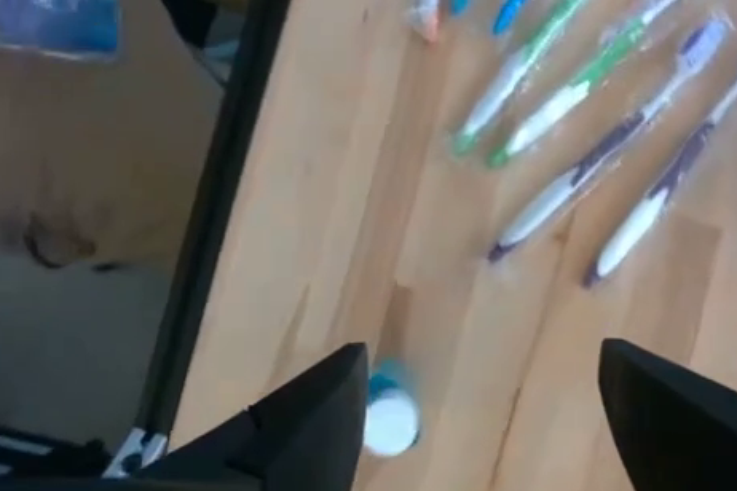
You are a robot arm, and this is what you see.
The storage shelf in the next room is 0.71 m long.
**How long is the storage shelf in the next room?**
0.71 m

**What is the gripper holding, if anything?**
Nothing.

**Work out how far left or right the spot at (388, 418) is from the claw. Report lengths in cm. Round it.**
I'd say 3 centimeters to the left.

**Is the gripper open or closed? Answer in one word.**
Open

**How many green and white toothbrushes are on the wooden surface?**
There are two green and white toothbrushes.

